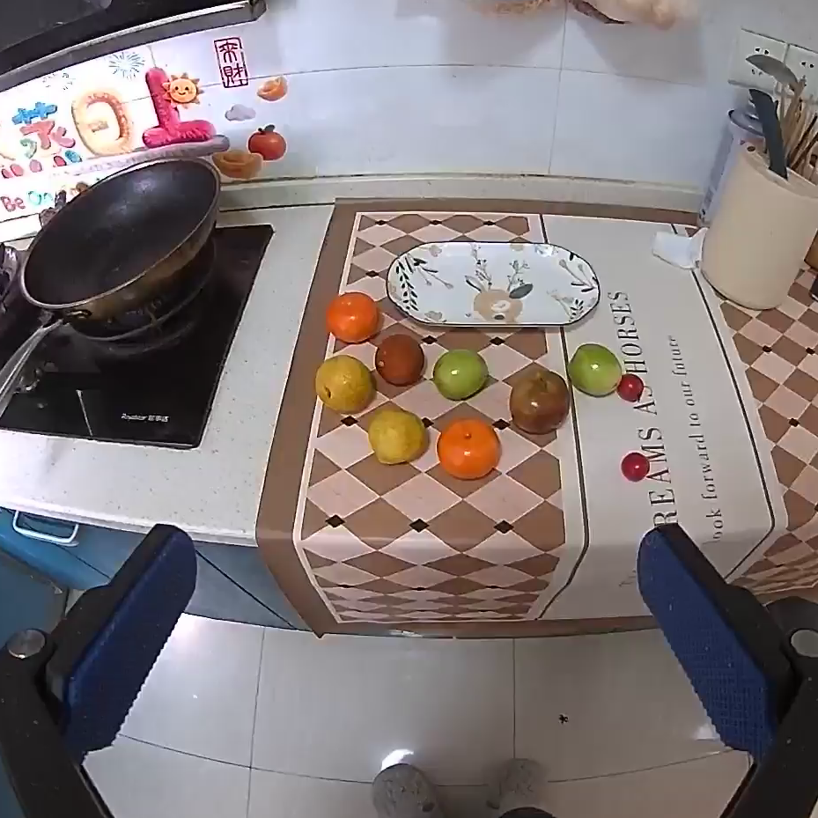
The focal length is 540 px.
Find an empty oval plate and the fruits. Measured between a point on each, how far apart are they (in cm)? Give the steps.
Empty oval plate: pixel (574, 288), depth ≈ 69.2 cm
Fruits: pixel (460, 372), depth ≈ 57.3 cm
Offset in the image plane ≈ 19.8 cm
Depth offset = 69.2 − 57.3 = 11.9 cm
Distance = √(offset in the image plane² + depth offset²) = √(19.8² + 11.9²) = 23.1 cm
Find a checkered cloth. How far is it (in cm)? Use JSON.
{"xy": [438, 530], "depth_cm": 50.6}
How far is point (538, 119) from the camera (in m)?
0.730
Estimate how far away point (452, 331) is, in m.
0.666
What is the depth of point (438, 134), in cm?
76.4
